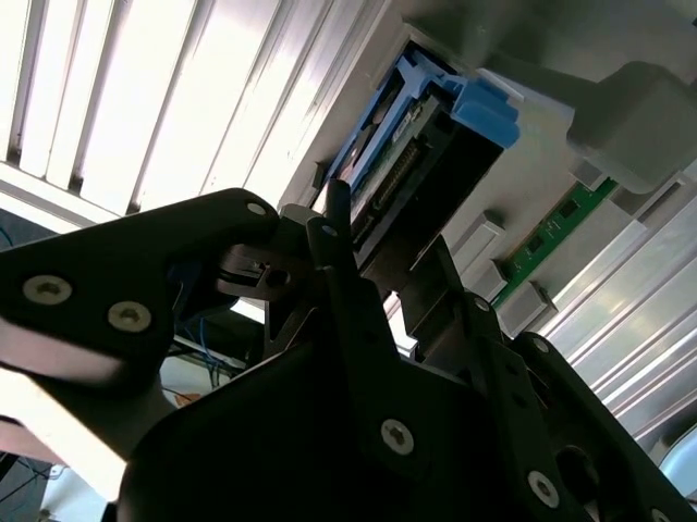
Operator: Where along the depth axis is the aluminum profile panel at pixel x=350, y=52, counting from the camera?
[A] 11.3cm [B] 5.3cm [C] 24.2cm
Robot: [C]
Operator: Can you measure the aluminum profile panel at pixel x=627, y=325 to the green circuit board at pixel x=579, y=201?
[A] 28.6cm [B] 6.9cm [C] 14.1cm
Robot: [C]
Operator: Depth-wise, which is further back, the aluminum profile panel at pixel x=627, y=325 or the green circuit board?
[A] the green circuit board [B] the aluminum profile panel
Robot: [B]
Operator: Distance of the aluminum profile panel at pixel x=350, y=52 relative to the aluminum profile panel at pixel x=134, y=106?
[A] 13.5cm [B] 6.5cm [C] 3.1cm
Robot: [A]
